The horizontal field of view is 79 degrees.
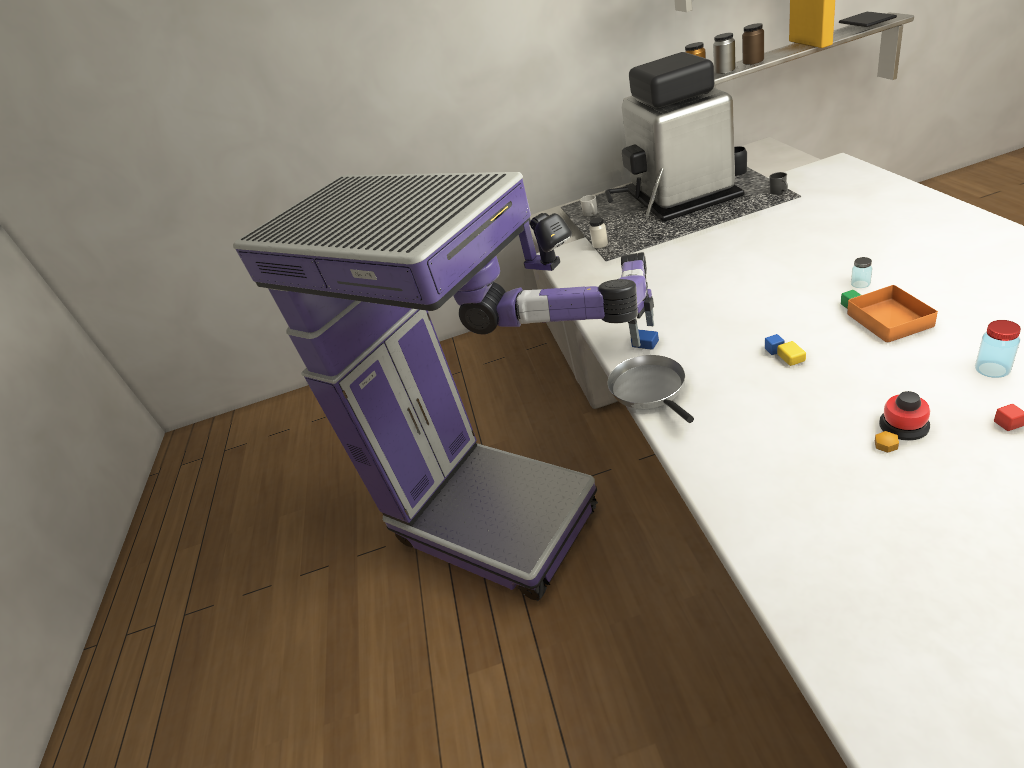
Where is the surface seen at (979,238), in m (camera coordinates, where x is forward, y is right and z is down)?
(2.162, 1.621, -0.505)

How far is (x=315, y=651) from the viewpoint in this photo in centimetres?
238.6

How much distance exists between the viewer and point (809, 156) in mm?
3090

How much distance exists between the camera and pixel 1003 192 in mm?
3699

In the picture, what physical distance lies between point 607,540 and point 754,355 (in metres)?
0.943

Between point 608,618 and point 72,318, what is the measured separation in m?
3.162

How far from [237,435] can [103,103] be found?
5.897 ft

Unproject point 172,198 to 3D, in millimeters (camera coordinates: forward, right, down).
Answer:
(3136, -1708, -933)

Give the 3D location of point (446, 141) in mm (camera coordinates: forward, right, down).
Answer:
(3265, -343, -1270)

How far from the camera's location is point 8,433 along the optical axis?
2.660m

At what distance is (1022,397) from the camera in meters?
1.594

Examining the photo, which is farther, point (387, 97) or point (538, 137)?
point (538, 137)

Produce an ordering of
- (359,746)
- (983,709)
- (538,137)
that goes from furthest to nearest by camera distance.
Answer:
(538,137) → (359,746) → (983,709)

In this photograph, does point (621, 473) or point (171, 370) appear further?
point (171, 370)

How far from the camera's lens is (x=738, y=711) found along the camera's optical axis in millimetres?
1868

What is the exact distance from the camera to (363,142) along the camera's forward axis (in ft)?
10.436

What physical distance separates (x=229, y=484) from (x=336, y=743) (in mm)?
1671

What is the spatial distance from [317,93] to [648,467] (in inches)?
92.85

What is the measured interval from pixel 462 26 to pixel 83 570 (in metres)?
3.077

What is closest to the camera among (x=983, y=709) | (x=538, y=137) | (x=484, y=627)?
(x=983, y=709)

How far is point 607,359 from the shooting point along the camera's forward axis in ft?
7.015

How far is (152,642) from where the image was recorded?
2.612 meters

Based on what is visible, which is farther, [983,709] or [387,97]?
[387,97]
